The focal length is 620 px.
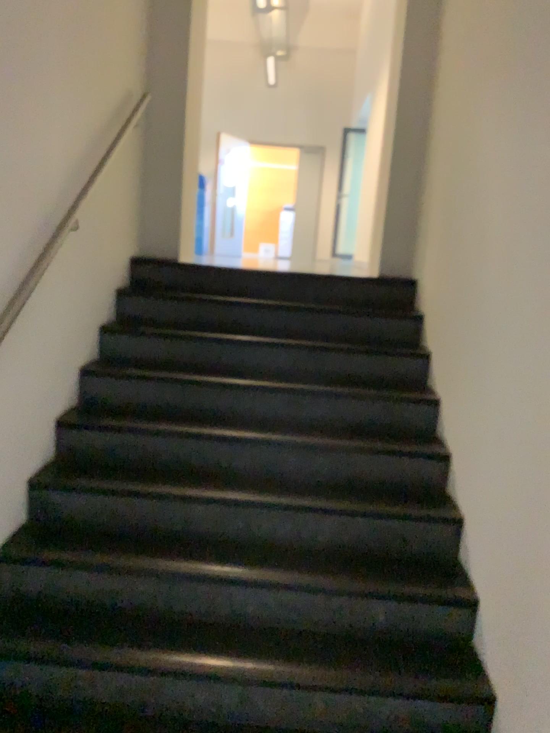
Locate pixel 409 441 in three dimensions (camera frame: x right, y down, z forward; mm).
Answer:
(599, 364, 2721)

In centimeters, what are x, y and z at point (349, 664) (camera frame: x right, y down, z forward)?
(24, 97, 196)

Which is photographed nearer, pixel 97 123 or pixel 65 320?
pixel 65 320

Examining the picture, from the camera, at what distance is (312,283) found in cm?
357

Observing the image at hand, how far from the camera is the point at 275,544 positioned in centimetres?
233

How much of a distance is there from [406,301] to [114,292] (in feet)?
5.35

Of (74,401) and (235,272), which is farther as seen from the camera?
(235,272)

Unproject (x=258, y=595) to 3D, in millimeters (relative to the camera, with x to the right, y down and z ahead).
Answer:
(-55, 818, 2127)

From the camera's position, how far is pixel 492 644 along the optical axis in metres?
1.87

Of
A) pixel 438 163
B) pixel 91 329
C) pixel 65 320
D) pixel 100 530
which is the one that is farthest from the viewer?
pixel 438 163

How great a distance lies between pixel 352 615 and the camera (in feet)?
6.95

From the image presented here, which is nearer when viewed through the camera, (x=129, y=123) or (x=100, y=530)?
(x=100, y=530)

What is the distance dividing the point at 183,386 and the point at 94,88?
138cm

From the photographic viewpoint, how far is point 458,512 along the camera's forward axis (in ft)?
7.69

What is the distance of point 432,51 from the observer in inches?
140

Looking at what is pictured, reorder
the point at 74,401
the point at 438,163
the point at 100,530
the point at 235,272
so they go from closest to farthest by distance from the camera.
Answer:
the point at 100,530 → the point at 74,401 → the point at 438,163 → the point at 235,272

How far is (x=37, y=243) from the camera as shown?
221cm

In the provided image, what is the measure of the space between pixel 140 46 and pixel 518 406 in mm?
2903

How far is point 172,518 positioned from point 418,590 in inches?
37.0

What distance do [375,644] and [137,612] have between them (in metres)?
0.81

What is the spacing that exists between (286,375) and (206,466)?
2.31 ft

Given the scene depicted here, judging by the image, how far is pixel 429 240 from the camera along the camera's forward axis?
3.22 metres

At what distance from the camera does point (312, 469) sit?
256cm
